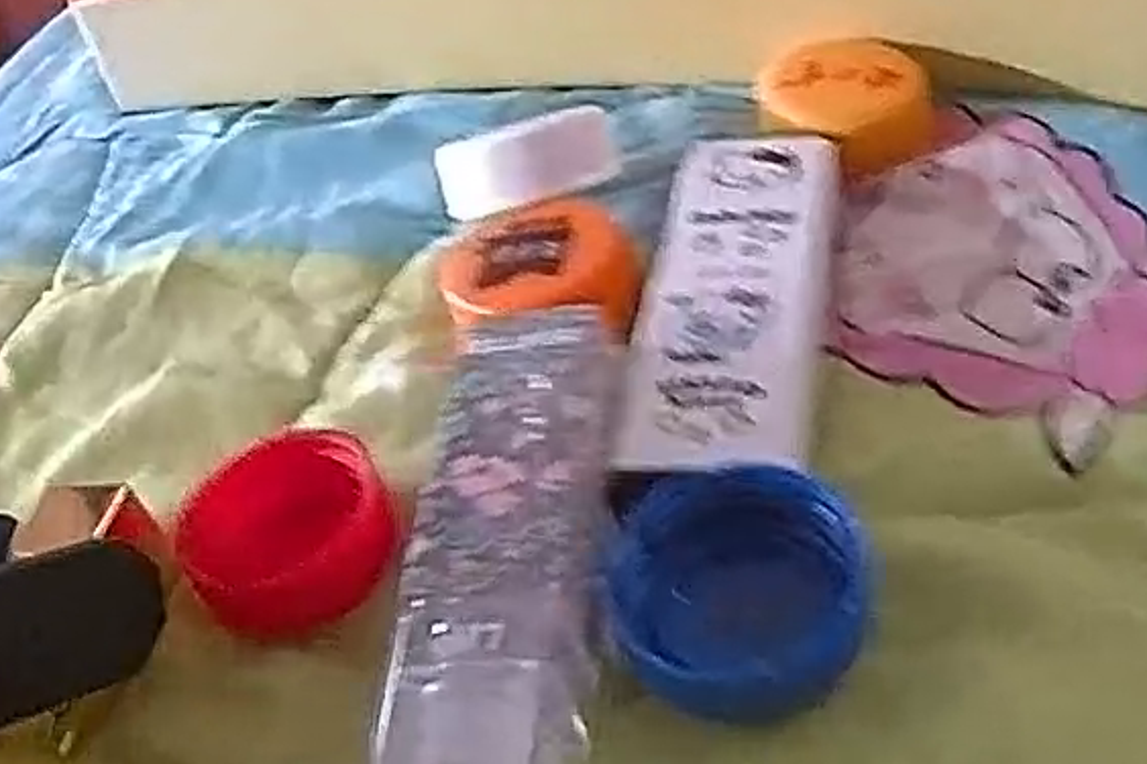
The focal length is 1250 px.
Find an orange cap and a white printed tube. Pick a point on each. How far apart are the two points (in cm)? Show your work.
Orange cap: pixel (536, 271), depth ≈ 18.7 cm
White printed tube: pixel (736, 322), depth ≈ 17.3 cm
Gap in the image plane ≈ 3.1 cm
Depth gap = 18.7 - 17.3 = 1.4 cm
Distance = √(gap in the image plane² + depth gap²) = √(3.1² + 1.4²) = 3.4 cm
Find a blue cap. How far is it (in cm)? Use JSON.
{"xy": [736, 597], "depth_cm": 14.9}
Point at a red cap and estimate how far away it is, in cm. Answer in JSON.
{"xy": [288, 530], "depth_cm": 17.3}
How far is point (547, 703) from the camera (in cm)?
13.1
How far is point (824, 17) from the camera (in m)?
0.218
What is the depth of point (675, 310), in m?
0.177
